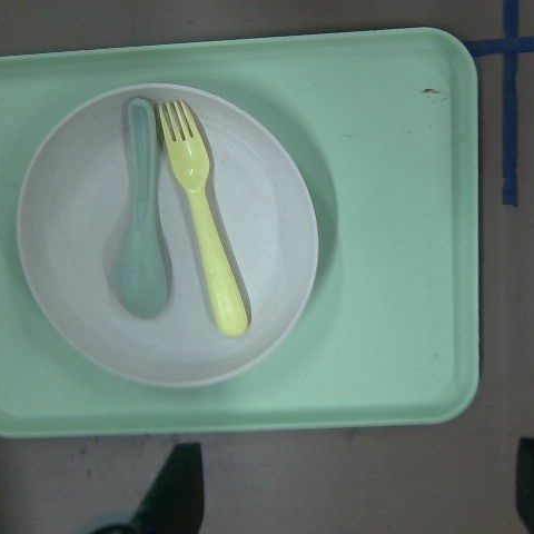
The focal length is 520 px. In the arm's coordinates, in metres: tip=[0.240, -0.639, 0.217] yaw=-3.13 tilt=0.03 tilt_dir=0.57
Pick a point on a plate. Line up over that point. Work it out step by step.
Plate: at (72, 223)
Where the gripper would land: (345, 314)
Offset right in the picture ≈ -0.185 m
Offset up in the picture ≈ 0.069 m
Picture right, in the arm's axes = (cos(yaw), sin(yaw)) = (cos(-3.13), sin(-3.13)) = (-1.000, -0.012)
Picture up, in the arm's axes = (-sin(yaw), cos(yaw)) = (0.012, -1.000)
Move = offset right · picture right + offset up · picture up = -0.185 · (-1.000, -0.012) + 0.069 · (0.012, -1.000) = (0.186, -0.067) m
Target = tip + move = (0.240, -0.639) + (0.186, -0.067) = (0.426, -0.706) m
Distance to move = √(0.186² + (-0.067)²) = 0.198 m
Lined up to begin with (within 0.02 m)? 0.198 ≥ 0.02, so no
